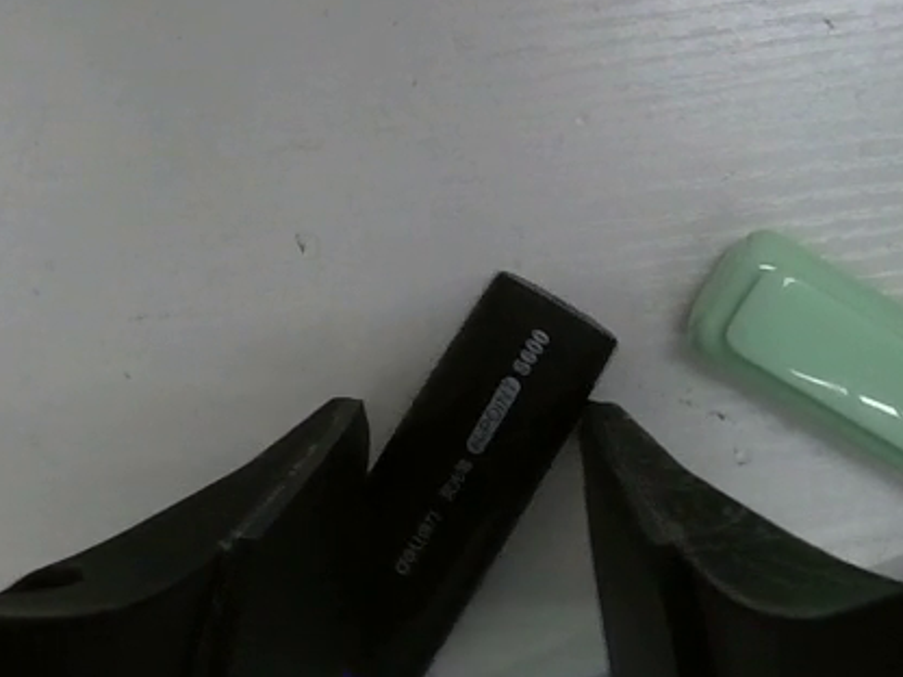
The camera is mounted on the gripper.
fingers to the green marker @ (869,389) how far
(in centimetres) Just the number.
6.5

